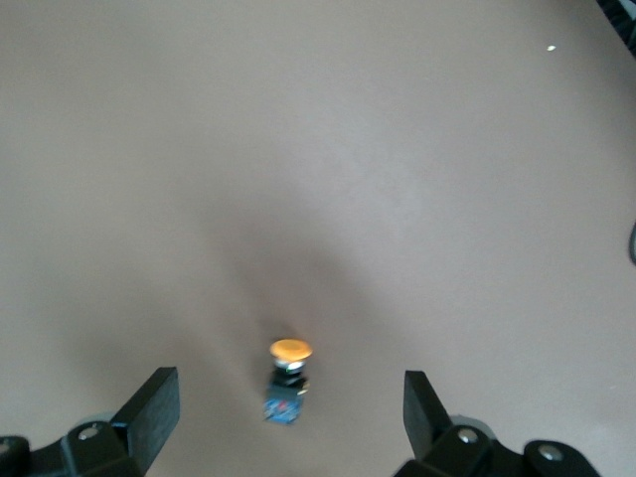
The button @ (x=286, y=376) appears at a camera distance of 38.9 cm.
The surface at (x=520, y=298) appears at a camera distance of 39.5 cm.
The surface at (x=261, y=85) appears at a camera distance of 39.5 cm.
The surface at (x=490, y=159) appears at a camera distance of 38.7 cm.
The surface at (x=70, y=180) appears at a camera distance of 41.4 cm.
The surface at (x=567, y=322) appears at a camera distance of 39.4 cm.
